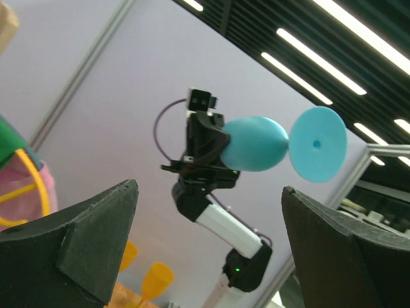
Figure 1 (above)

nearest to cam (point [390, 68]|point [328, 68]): point [390, 68]
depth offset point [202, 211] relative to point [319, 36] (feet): -5.9
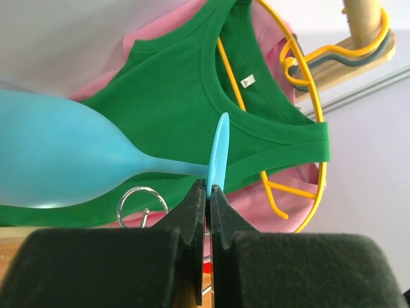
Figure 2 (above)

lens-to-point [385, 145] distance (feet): 2.6
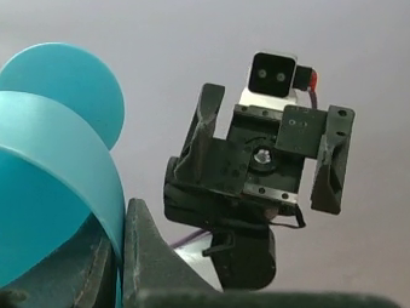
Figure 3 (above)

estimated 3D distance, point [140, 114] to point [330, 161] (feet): 1.7
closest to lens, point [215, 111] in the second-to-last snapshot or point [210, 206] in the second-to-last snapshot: point [210, 206] in the second-to-last snapshot
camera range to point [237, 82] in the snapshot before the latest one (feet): 1.1
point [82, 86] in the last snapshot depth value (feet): 0.8
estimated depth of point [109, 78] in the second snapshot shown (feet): 1.5
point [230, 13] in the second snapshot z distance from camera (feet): 1.2
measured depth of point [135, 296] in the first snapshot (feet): 2.8
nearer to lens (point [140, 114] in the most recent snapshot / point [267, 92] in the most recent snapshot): point [267, 92] in the most recent snapshot
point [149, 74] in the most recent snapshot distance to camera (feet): 2.7
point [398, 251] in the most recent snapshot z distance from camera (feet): 2.7
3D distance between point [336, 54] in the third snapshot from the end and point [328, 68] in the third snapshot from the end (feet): 0.6
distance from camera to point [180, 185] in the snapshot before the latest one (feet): 1.1
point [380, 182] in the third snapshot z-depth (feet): 2.6
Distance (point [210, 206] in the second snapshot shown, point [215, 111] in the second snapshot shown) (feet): 0.8
